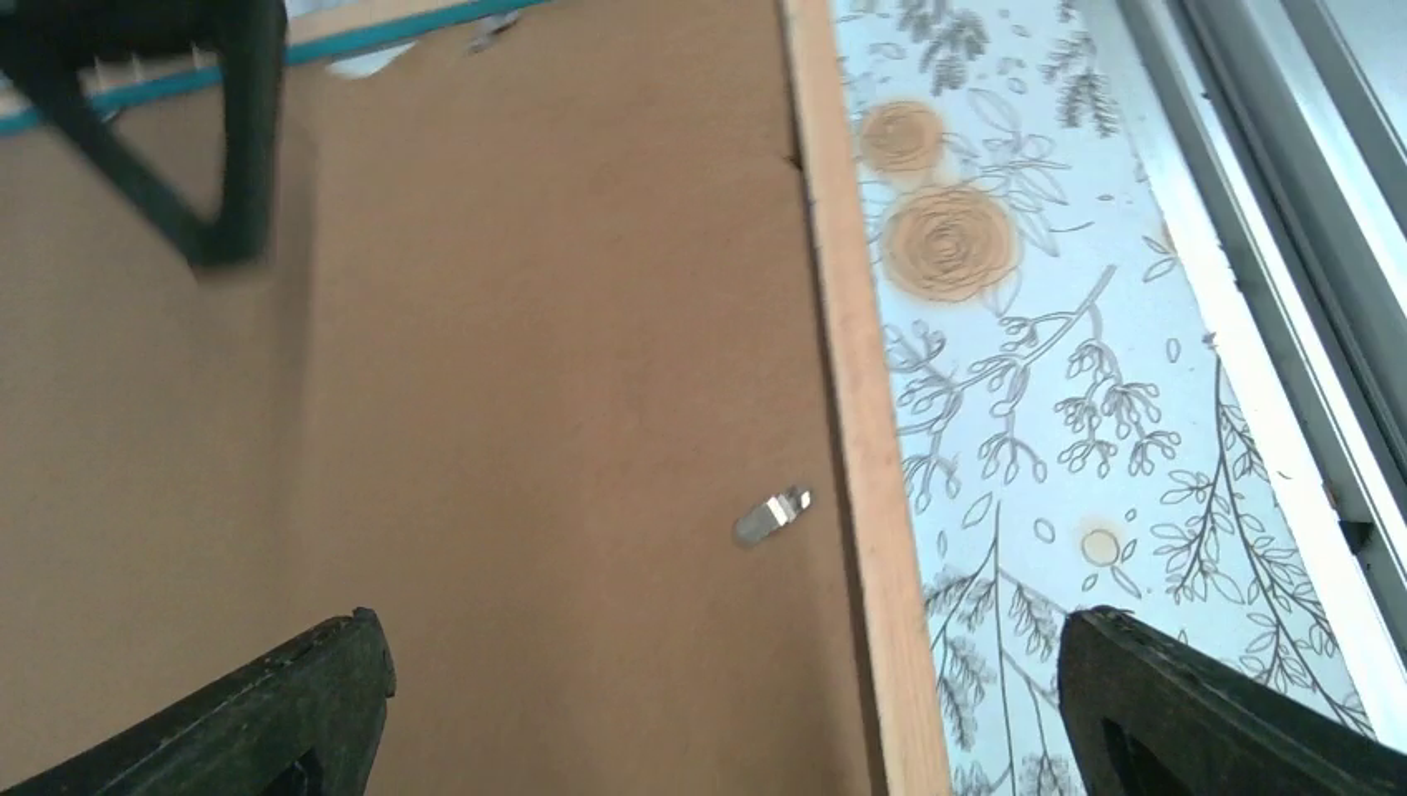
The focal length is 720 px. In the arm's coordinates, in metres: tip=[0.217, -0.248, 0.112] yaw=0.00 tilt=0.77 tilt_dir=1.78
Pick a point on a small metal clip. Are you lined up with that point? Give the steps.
Small metal clip: pixel (774, 514)
Spot straight below the gripper: (800, 643)
Error right in the picture: about -0.006 m
Error up in the picture: about 0.034 m
Picture right, in the arm's axes = (cos(yaw), sin(yaw)) = (cos(0.00), sin(0.00)) = (1.000, 0.000)
Picture up, in the arm's axes = (-sin(yaw), cos(yaw)) = (0.000, 1.000)
Move = error right * picture right + error up * picture up = -0.006 * (1.000, 0.000) + 0.034 * (0.000, 1.000) = (-0.006, 0.034) m
Target = tip + move = (0.217, -0.248) + (-0.006, 0.034) = (0.211, -0.214) m
Length of the move = sqrt((-0.006)^2 + 0.034^2) = 0.035 m
Lined up (within 0.02 m)? 0.035 >= 0.02, so no
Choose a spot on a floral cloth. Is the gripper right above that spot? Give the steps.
Floral cloth: pixel (1092, 498)
Spot straight below the gripper: (800, 643)
Error right in the picture: about 0.078 m
Error up in the picture: about 0.036 m
Picture right, in the arm's axes = (cos(yaw), sin(yaw)) = (cos(0.00), sin(0.00)) = (1.000, 0.000)
Picture up, in the arm's axes = (-sin(yaw), cos(yaw)) = (0.000, 1.000)
Move = error right * picture right + error up * picture up = 0.078 * (1.000, 0.000) + 0.036 * (0.000, 1.000) = (0.078, 0.036) m
Target = tip + move = (0.217, -0.248) + (0.078, 0.036) = (0.295, -0.212) m
Length of the move = sqrt(0.078^2 + 0.036^2) = 0.086 m
Lined up (within 0.02 m)? 0.086 >= 0.02, so no
